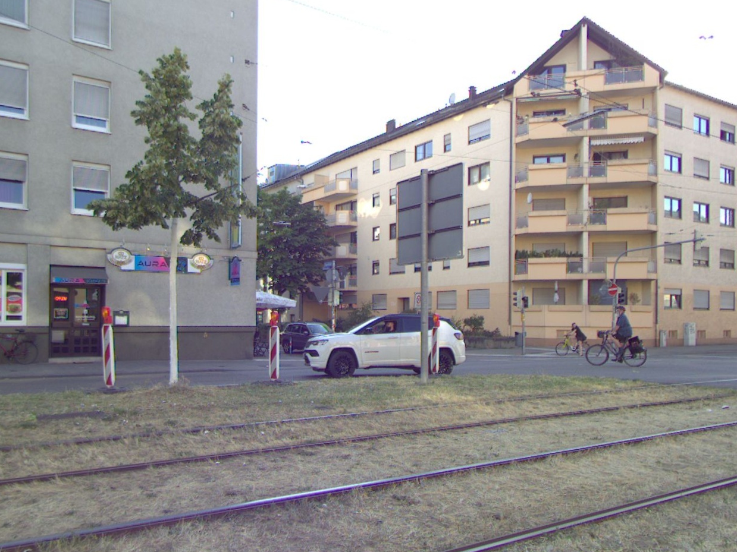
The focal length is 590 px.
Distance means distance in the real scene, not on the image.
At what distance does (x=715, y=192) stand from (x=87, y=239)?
41.0 metres

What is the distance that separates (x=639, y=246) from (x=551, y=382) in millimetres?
29361

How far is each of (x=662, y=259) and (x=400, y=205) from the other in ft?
103

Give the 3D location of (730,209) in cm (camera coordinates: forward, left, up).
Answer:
(4419, -2504, 436)

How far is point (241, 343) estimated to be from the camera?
71.0 ft

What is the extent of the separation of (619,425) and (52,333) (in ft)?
54.5

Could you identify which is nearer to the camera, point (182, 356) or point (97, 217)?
point (97, 217)

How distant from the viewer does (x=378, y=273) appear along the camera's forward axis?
49612 millimetres

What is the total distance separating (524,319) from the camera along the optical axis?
37877 mm

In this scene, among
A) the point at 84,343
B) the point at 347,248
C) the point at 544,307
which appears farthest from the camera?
the point at 347,248

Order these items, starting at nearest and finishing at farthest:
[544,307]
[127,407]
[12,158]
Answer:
[127,407] → [12,158] → [544,307]

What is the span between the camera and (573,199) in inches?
1531

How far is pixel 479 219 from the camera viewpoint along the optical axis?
41.2m

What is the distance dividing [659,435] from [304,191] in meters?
50.6

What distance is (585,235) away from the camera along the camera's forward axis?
39011 mm

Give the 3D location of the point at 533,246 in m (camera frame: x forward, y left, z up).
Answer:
(39.46, -10.56, 1.80)

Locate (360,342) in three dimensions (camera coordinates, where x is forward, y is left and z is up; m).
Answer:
(15.35, 0.23, -1.68)

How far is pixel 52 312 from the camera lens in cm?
1789

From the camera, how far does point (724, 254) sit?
143 ft

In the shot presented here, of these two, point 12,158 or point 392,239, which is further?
point 12,158

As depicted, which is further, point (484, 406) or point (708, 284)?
point (708, 284)

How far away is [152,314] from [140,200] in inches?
470

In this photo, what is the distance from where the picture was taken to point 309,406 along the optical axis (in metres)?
8.54
